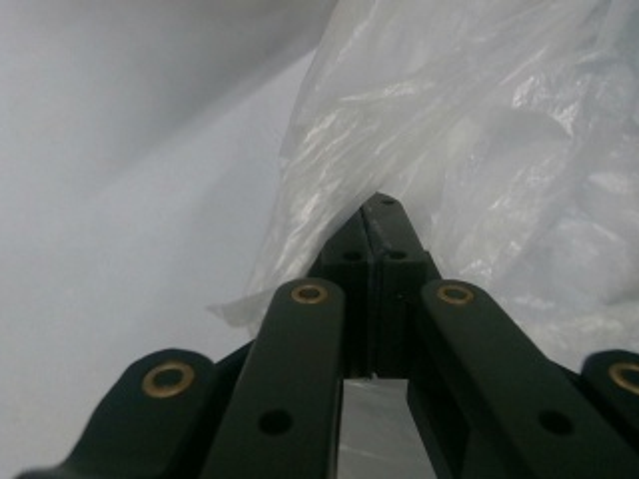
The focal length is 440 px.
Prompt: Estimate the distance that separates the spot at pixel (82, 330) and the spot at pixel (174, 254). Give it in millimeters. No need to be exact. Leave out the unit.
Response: 30

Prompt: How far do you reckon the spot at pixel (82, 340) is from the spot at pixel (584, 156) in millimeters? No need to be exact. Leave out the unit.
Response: 138

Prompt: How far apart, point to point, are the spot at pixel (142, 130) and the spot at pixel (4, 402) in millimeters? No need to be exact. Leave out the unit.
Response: 80

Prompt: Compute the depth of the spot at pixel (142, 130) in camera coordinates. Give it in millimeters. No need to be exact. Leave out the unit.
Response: 129

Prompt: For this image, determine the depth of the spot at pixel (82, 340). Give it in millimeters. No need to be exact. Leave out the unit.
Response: 112

